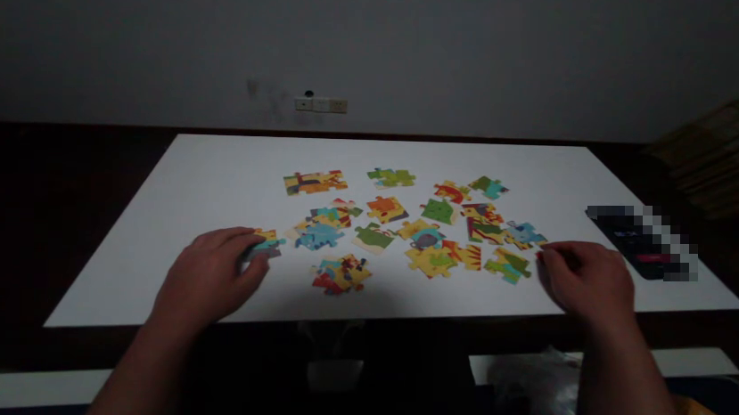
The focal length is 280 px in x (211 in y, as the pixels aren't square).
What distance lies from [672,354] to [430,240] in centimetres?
57.8

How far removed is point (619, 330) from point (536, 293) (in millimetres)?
87

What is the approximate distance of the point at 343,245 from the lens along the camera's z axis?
400 mm

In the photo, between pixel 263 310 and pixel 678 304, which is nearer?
pixel 263 310

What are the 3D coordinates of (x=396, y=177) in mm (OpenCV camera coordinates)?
(48, -72, 502)

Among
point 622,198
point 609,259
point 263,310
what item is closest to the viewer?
point 263,310

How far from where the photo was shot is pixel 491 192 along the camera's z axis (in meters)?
0.511

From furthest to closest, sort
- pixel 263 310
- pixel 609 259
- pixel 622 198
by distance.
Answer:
pixel 622 198
pixel 609 259
pixel 263 310

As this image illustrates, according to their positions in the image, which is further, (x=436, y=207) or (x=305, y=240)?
(x=436, y=207)

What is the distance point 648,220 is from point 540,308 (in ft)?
0.969

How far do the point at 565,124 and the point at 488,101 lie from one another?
459 mm

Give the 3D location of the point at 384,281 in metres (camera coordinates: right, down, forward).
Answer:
(0.019, 0.130, 0.369)

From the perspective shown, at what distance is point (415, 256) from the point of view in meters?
0.401

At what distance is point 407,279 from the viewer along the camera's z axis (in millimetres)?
374

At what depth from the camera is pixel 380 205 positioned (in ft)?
1.500

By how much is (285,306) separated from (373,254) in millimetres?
143

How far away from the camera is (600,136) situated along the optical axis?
1513mm

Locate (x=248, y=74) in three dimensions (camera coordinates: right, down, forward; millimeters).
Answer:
(-543, -786, 1204)

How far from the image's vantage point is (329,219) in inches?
16.71

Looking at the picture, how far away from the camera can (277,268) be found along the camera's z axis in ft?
1.205

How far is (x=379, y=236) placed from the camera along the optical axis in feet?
1.370

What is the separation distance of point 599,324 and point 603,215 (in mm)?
266

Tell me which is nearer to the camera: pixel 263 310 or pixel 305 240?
pixel 263 310
